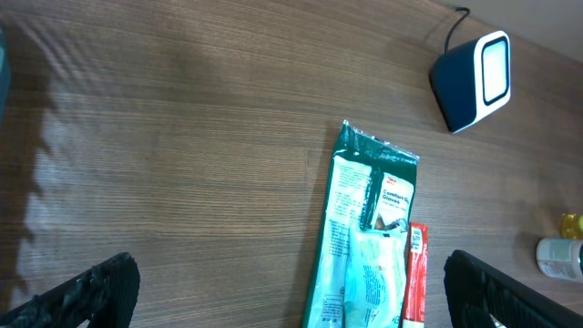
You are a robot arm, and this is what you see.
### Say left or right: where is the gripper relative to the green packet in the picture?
left

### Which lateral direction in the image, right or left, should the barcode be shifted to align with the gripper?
left

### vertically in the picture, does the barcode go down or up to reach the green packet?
up

